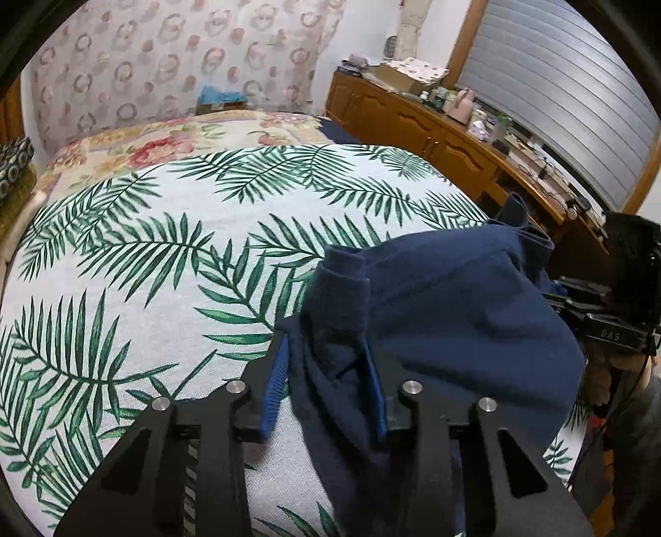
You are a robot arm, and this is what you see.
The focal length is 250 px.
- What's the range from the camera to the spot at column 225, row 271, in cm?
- 15.5 centimeters
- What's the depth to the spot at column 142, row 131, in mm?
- 737 millimeters
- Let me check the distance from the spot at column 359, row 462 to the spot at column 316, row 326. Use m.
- 0.071 meters
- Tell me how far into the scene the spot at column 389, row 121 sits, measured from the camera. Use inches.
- 55.2 inches
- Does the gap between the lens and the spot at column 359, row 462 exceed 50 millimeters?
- yes
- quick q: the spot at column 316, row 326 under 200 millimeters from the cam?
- yes
